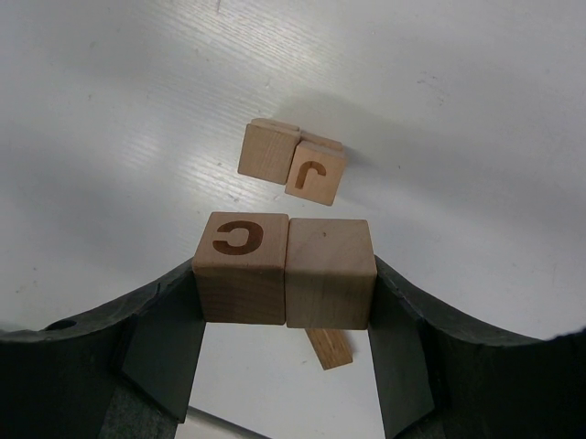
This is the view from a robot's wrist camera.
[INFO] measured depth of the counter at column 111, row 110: 11.7 inches
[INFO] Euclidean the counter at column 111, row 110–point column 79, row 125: 1.3 inches
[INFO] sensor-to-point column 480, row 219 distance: 11.7 inches
